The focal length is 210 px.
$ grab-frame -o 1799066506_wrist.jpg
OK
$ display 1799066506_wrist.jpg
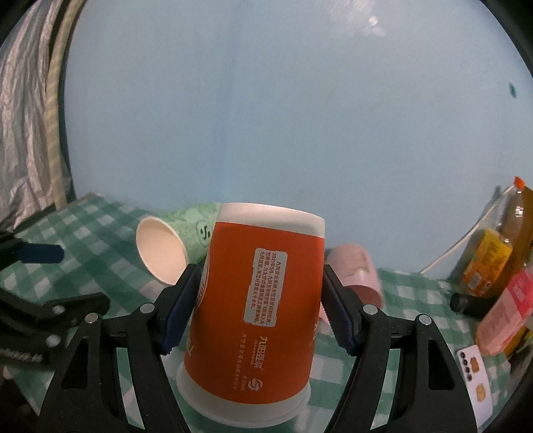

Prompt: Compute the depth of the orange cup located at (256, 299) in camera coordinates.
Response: 0.081 m

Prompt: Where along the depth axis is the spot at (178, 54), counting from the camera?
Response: 0.244 m

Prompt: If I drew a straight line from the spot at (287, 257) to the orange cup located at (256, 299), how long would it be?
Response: 0.023 m

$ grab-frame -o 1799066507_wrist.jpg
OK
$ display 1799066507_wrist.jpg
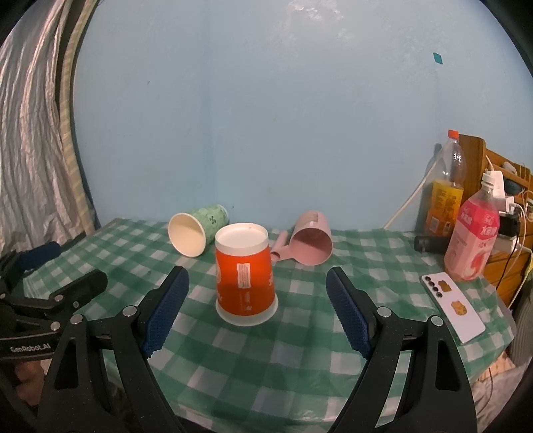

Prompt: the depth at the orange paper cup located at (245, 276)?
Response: 0.208 m

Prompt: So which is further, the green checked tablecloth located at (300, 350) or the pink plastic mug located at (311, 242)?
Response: the pink plastic mug

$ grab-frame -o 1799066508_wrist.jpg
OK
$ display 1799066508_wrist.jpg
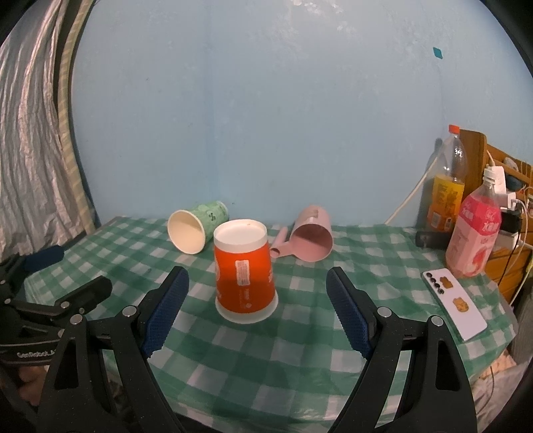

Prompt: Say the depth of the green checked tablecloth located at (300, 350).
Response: 0.189 m

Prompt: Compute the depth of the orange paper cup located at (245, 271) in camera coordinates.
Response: 0.206 m

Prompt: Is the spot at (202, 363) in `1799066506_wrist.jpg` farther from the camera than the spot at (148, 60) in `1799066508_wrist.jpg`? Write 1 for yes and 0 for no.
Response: 0

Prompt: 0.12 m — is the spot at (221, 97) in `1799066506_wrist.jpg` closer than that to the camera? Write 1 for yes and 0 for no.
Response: 0

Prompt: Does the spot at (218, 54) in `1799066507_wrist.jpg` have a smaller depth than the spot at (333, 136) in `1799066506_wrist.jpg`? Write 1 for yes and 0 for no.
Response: 0

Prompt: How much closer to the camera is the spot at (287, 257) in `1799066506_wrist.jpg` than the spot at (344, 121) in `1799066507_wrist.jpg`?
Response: 0.283 m

